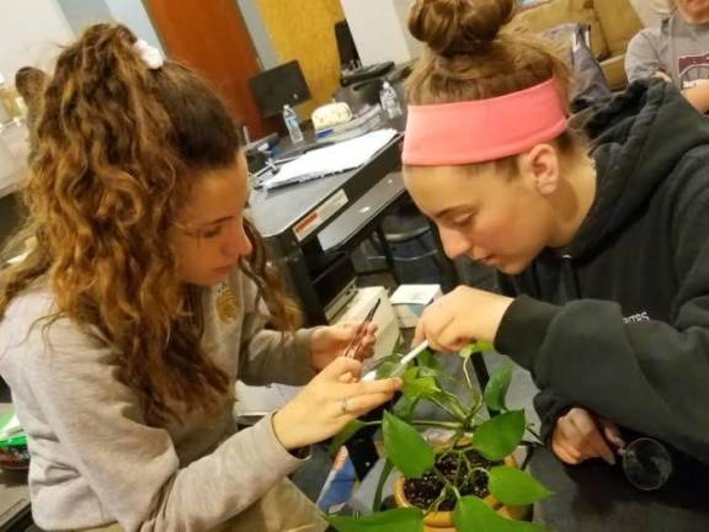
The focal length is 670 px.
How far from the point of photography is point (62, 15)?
4.91m

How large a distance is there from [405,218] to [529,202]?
3233mm

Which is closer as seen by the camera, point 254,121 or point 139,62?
point 139,62

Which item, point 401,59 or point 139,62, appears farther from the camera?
point 401,59

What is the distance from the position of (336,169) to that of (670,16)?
1.43 meters

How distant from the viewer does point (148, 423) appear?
3.41ft

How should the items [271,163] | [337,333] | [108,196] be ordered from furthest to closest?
[271,163] > [337,333] > [108,196]

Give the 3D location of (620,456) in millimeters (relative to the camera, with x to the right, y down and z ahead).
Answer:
(337, 240, 844)

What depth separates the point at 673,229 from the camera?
89 centimetres

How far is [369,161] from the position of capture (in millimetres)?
2031

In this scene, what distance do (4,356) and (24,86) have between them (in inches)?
15.3

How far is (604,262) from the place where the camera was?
102 cm

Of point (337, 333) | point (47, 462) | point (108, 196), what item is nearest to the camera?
point (108, 196)

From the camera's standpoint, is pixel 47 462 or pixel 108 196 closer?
pixel 108 196

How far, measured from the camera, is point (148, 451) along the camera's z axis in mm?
966

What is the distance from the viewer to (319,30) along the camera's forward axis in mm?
5482

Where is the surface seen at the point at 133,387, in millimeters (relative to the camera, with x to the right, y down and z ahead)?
(-325, 179, 988)

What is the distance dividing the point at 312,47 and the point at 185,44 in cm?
103

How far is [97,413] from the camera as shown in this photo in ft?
3.01

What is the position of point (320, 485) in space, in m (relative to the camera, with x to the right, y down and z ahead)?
(-0.11, 0.72, 2.21)

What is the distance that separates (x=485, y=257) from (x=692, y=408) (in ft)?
1.16

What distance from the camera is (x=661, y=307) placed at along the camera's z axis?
979 millimetres

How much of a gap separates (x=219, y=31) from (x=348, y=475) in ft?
15.9
